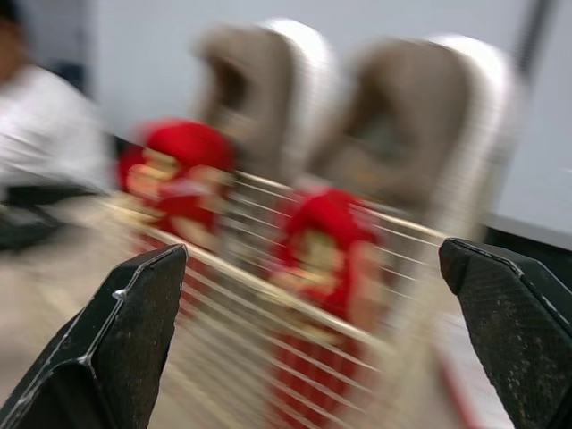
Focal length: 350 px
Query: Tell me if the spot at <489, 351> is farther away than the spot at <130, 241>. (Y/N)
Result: N.
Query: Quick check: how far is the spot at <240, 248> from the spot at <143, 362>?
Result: ~229 mm
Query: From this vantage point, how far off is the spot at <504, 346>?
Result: That's 73 mm.
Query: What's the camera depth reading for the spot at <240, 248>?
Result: Depth: 300 mm.
